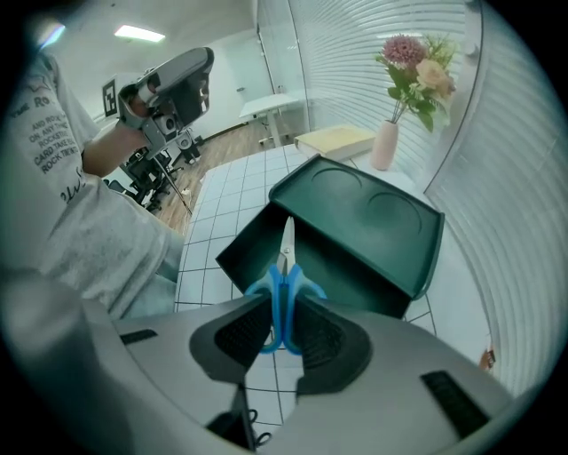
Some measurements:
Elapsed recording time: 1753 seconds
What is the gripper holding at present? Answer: A pair of blue-handled scissors
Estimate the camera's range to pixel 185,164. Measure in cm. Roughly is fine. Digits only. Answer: 245
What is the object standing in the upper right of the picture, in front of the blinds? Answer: A pink vase of flowers
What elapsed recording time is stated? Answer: The stated elapsed recording time is 1753 seconds.
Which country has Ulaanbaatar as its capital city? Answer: Ulaanbaatar is the capital city of Mongolia.
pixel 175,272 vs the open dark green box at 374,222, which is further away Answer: pixel 175,272
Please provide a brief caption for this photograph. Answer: A gripper is positioned above a white tiled table beside a window with blinds.
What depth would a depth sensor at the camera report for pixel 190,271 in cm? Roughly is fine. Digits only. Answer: 25
